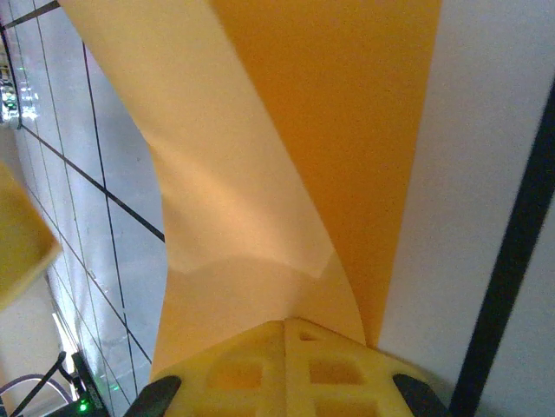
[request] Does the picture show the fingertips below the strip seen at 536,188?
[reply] Yes.
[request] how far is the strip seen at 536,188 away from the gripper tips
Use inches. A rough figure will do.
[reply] 3 inches.
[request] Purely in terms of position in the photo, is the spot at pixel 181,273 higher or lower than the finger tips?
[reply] Higher.
